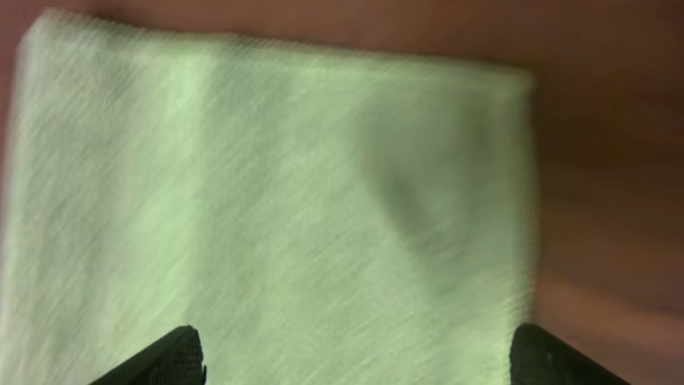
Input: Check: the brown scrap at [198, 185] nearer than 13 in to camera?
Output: I don't see the brown scrap anywhere in the frame.
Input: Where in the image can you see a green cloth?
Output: [261, 214]
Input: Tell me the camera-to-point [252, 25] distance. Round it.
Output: 7 in.
